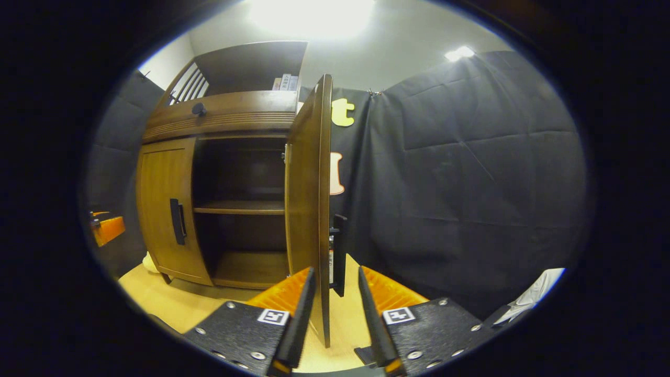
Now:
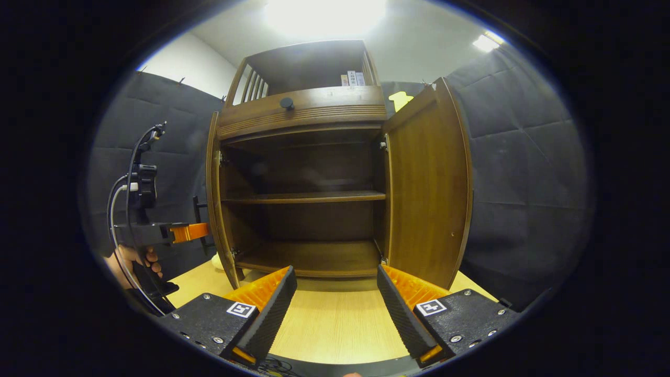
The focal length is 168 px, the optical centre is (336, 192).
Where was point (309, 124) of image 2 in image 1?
[217, 131]
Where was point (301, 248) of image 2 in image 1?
[219, 253]
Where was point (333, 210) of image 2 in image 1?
[246, 214]
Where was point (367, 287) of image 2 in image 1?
hidden
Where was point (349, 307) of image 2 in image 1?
hidden
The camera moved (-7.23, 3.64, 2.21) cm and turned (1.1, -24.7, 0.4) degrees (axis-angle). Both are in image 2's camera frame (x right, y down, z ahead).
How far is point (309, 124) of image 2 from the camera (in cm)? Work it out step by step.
In image 1: (217, 131)
Lens distortion: too large to triangulate
Depth ~ 41.9 cm
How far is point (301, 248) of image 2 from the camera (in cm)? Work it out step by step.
In image 1: (219, 253)
Lens distortion: too large to triangulate
Depth ~ 66.7 cm
